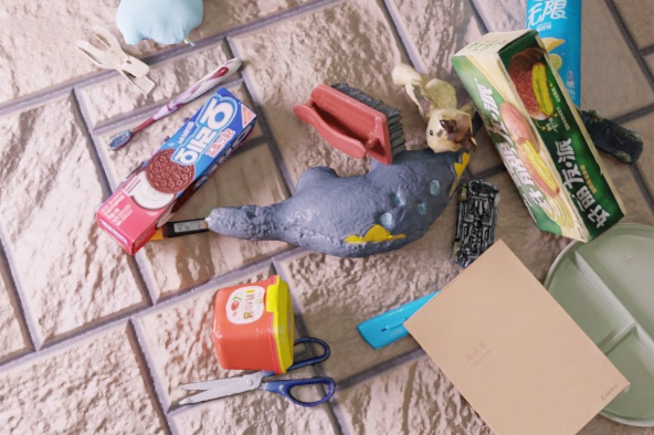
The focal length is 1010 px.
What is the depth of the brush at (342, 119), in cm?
115.5
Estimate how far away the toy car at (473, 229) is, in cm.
117.4
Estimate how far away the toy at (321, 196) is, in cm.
113.9
